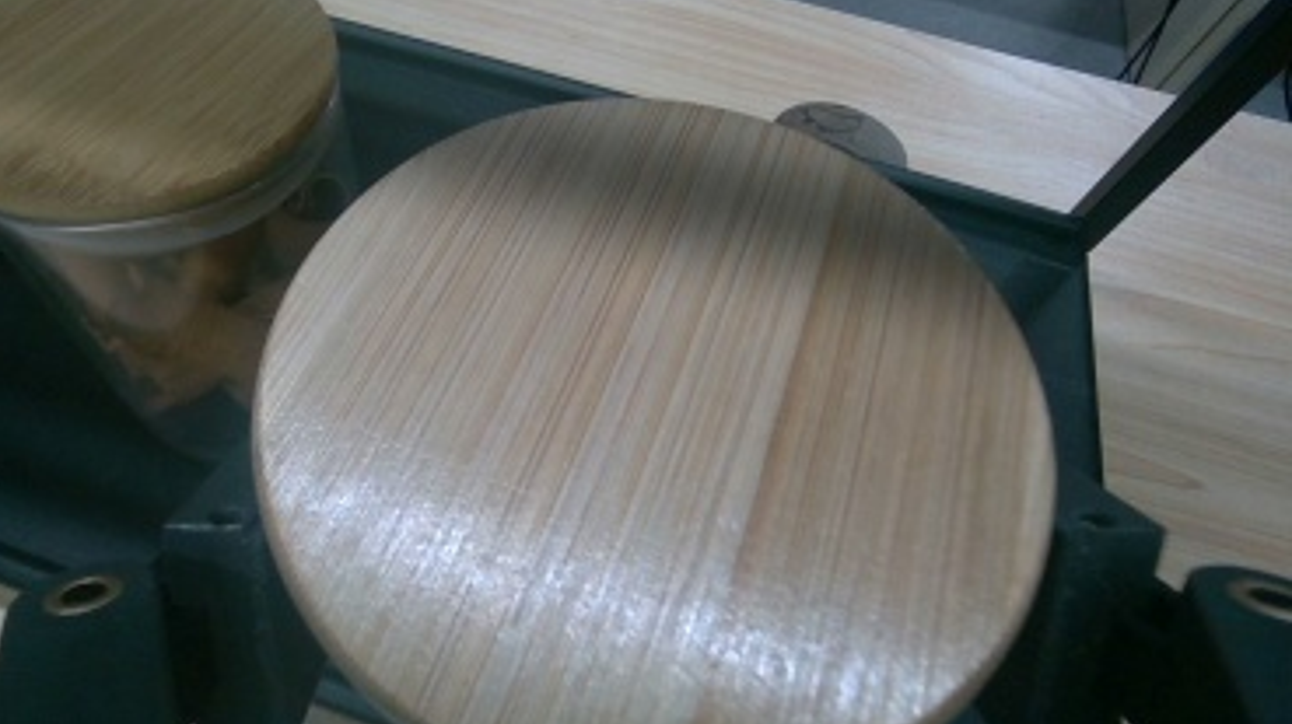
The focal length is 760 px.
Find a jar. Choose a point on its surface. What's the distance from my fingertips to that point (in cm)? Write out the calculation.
Where the fingertips would meet: pixel (607, 435), depth ≈ 11.2 cm
Jar: pixel (113, 85), depth ≈ 11.9 cm
Ahead = object depth - fingertip depth = 11.9 - 11.2 = 0.7 cm
Right of the fingertips ≈ -7.7 cm
Down from the fingertips ≈ -5.5 cm
Total distance = √(ahead² + right² + down²) = √(0.7² + (-7.7)² + (-5.5)²) = 9.5 cm
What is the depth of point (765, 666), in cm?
5.0
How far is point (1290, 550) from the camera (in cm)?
20.2
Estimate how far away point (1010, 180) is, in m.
0.271
